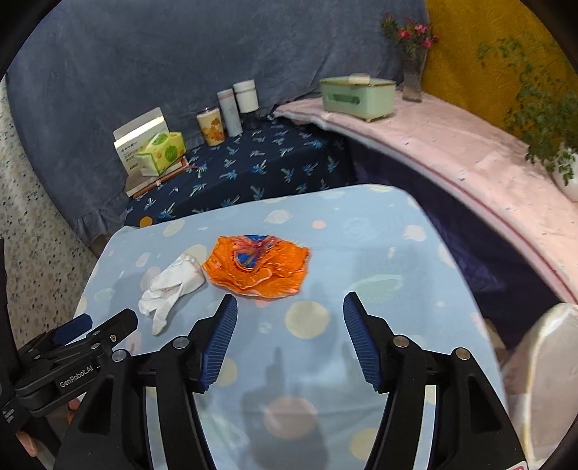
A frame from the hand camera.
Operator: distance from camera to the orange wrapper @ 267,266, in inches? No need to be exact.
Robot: 10 in.
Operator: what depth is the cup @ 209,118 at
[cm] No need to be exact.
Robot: 67 cm.
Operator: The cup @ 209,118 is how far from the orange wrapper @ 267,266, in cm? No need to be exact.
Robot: 68 cm.
